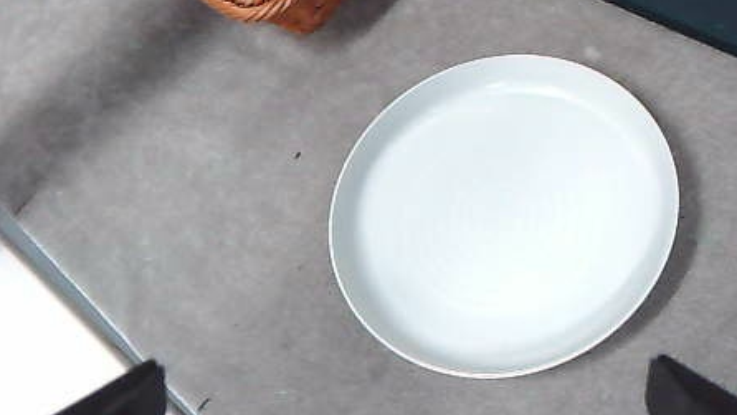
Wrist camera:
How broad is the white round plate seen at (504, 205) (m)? 0.184 m
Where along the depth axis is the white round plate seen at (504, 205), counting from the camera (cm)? 40.4 cm
